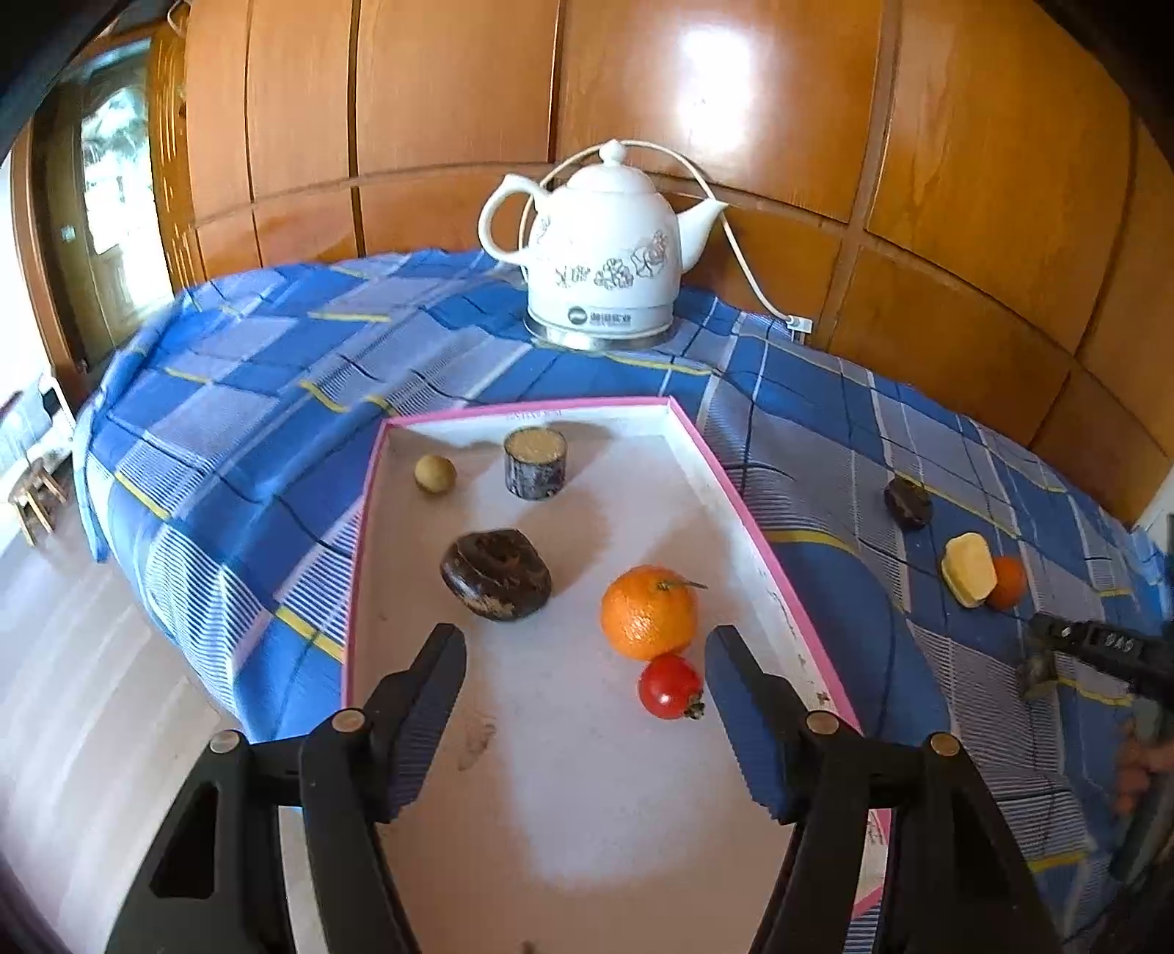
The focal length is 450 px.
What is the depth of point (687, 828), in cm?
13.9
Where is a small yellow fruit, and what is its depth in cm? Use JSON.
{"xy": [434, 472], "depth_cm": 24.4}
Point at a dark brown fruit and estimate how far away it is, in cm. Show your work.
Pixel: (495, 571)
Edge pixels: (468, 533), (524, 616)
Size in pixels = sqrt((524 - 468)**2 + (616 - 533)**2) = 100 px
Real size ~ 4.4 cm
Distance = focal length * real size / size in pixels = 450 * 4.4 / 100 = 19.8 cm
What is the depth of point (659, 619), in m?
0.171
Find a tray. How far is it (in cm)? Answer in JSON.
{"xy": [569, 820], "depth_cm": 14.1}
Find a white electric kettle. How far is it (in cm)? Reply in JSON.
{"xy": [609, 249], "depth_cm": 33.4}
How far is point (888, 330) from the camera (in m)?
0.437
